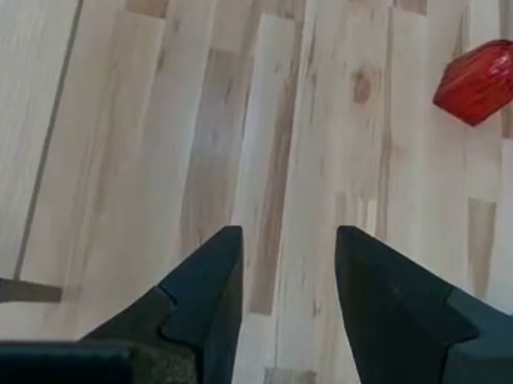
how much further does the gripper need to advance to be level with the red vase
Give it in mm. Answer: 343 mm
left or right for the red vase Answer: right
